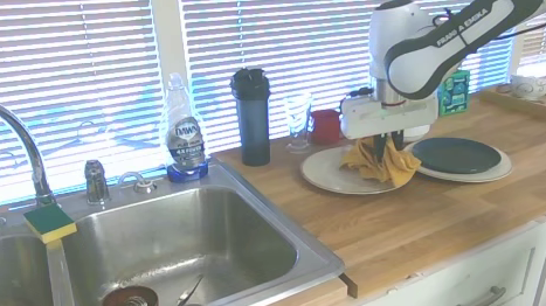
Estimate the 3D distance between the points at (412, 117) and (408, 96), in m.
0.186
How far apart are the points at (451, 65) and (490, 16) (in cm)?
8.6
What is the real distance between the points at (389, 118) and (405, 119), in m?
0.034
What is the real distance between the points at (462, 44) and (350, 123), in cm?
28.6
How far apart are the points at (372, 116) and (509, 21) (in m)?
0.330
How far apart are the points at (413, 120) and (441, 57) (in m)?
0.253
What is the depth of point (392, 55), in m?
0.750
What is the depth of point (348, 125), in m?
0.924
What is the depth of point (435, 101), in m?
0.926
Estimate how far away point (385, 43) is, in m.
0.830
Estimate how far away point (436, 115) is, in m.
0.950
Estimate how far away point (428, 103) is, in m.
0.933
